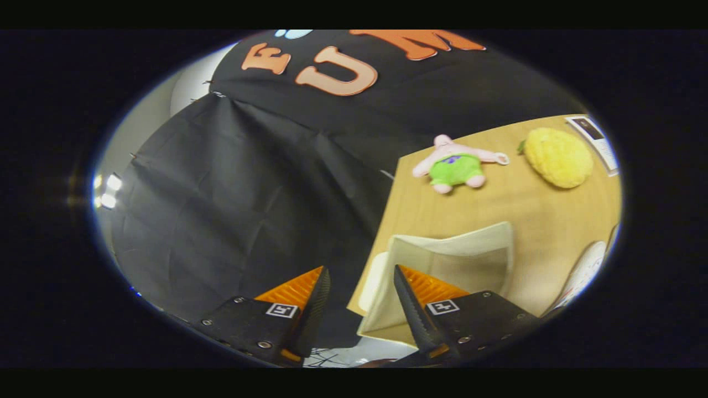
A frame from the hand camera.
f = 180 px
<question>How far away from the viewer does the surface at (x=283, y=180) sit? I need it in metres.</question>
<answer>Depth: 0.743 m.</answer>
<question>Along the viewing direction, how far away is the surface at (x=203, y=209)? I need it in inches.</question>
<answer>It's about 19.9 in away.</answer>
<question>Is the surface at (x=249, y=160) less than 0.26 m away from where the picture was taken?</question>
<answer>No.</answer>
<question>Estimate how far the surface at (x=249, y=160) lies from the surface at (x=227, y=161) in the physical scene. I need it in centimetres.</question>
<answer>roughly 10.0 cm</answer>
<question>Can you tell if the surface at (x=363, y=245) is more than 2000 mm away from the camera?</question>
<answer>No.</answer>
